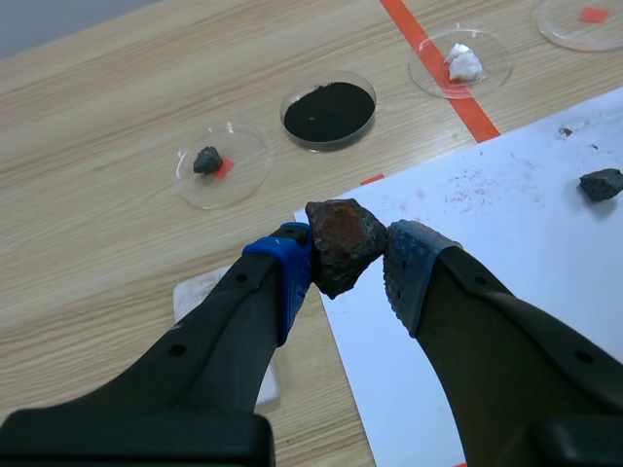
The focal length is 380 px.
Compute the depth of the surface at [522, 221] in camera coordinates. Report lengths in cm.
Approximately 27.6 centimetres
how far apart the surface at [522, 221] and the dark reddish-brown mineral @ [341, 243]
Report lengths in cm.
Approximately 20.7 centimetres
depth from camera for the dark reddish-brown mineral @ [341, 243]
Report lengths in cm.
Approximately 12.5 centimetres
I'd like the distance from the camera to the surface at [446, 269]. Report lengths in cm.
Approximately 10.4 centimetres
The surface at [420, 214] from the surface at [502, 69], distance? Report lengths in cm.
Approximately 16.9 centimetres
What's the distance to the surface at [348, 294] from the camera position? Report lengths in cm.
Approximately 27.6 centimetres
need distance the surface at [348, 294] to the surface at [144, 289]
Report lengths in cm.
Approximately 16.6 centimetres
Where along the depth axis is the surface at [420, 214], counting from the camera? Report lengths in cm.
Approximately 29.3 centimetres
